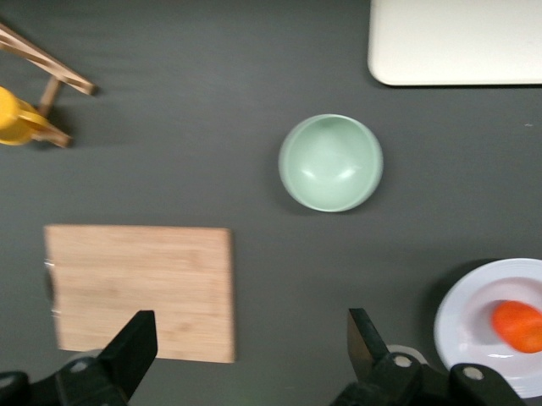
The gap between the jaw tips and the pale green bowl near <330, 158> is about 0.369 m.
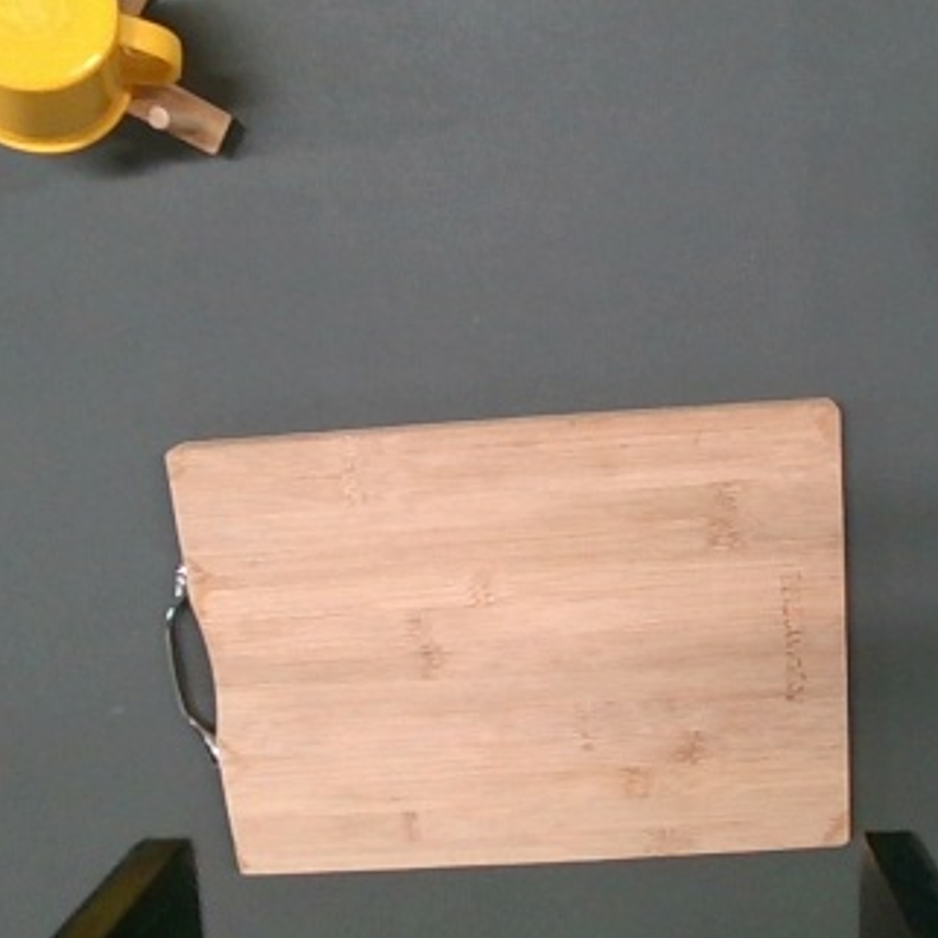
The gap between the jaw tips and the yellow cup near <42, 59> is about 0.395 m.
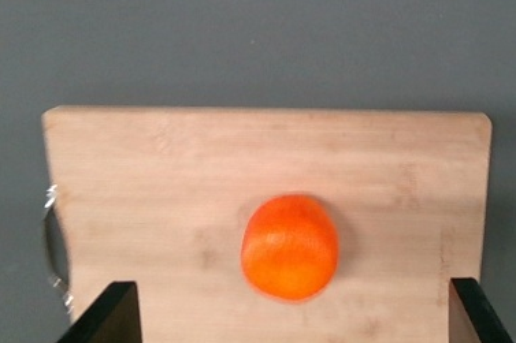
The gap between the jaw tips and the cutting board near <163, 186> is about 0.266 m.
